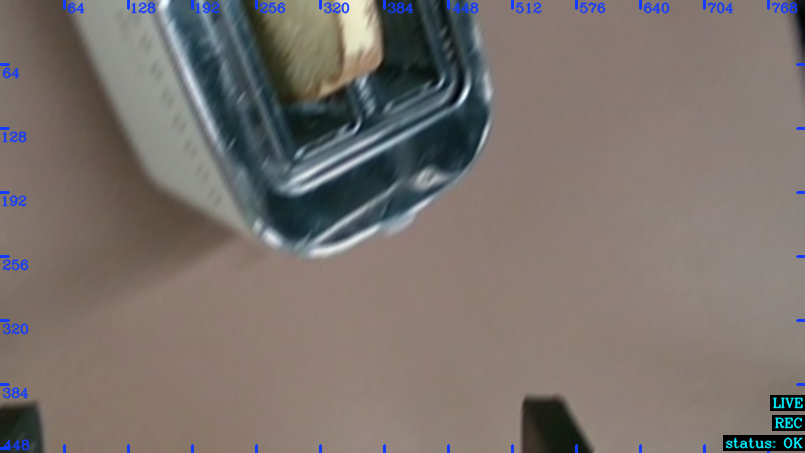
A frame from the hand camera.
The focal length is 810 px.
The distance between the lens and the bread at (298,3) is 13.3in.
